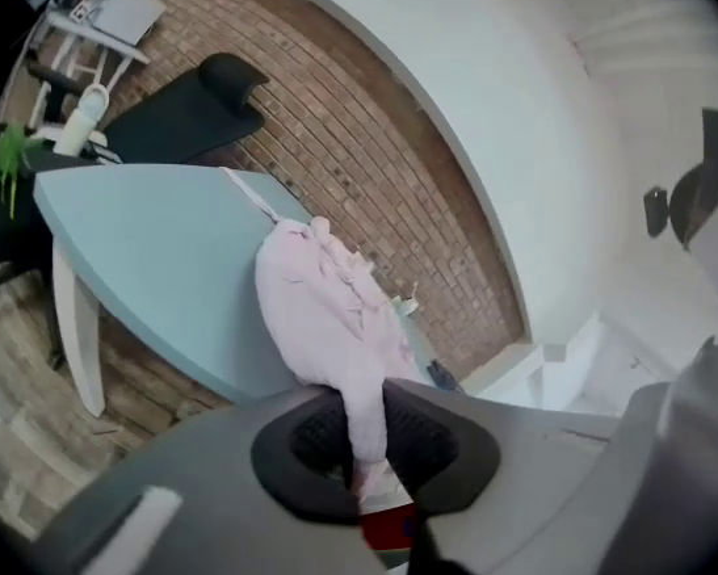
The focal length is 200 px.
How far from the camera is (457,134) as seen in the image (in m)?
0.607

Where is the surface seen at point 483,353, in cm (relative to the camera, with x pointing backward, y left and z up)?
(-150.2, -107.9, -58.4)

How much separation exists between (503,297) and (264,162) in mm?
1633

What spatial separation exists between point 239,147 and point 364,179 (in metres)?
0.555

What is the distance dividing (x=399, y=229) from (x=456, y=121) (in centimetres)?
52.6

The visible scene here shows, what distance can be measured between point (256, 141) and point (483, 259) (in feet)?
4.296

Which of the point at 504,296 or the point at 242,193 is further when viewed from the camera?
the point at 504,296

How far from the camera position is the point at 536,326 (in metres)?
1.218

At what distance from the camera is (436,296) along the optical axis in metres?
1.127

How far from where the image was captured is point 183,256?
0.581 feet

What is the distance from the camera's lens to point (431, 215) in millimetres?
899

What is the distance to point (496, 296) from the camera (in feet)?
3.955

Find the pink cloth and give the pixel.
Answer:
(328, 305)

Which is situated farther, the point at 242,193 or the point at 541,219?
the point at 541,219

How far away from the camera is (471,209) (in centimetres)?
90.1

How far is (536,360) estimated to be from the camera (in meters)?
1.421

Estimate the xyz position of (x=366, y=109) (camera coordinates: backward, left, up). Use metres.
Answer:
(-0.650, -0.027, 0.736)

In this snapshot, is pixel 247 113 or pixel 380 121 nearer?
pixel 247 113
